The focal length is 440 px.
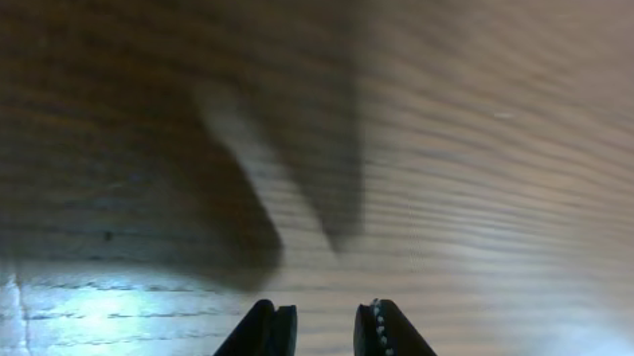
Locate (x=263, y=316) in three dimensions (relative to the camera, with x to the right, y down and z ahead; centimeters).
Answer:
(-1.0, 2.7, 8.5)

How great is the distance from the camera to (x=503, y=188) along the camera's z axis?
12.6 cm

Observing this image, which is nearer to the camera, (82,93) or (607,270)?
(82,93)

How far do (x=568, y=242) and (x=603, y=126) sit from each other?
52mm

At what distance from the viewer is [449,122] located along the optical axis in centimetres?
10.2

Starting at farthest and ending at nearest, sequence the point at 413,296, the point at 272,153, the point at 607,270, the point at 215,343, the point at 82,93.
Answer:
1. the point at 607,270
2. the point at 413,296
3. the point at 215,343
4. the point at 272,153
5. the point at 82,93

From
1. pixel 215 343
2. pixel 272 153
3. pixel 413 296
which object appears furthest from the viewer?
pixel 413 296

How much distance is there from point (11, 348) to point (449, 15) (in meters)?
0.105

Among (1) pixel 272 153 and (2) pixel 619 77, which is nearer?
(1) pixel 272 153

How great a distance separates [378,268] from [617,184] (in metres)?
0.106

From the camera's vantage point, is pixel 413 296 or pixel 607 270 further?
pixel 607 270

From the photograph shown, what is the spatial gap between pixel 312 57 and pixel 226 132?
0.020 m

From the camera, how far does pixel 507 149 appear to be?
11.7 cm

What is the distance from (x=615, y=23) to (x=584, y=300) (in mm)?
148

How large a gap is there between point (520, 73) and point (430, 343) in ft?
0.328

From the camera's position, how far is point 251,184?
0.283 feet

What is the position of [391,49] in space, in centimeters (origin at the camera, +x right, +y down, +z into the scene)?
(1.4, -2.5, 8.4)

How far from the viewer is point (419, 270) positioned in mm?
129

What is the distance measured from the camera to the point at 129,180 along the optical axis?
0.245ft

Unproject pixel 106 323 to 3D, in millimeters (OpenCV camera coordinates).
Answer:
(-42, 29, 88)

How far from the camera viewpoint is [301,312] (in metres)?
0.114

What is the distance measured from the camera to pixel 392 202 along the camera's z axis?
10.7cm

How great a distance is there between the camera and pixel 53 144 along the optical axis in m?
0.066
